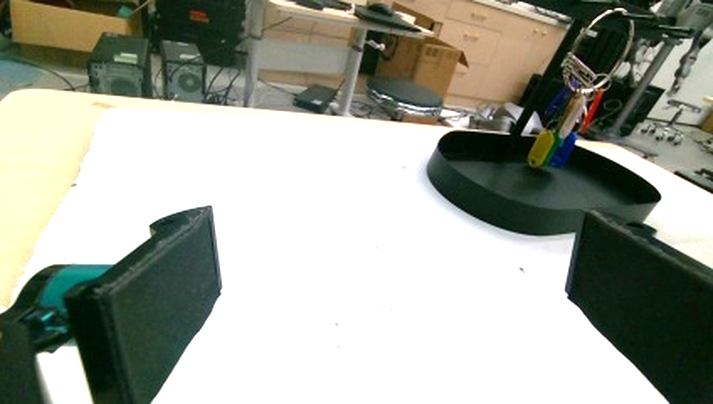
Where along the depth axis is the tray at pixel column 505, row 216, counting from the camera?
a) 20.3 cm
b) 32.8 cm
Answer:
b)
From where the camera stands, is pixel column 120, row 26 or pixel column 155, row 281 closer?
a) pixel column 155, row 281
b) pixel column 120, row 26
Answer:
a)
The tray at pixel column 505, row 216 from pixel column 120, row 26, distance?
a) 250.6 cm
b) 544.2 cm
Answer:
a)
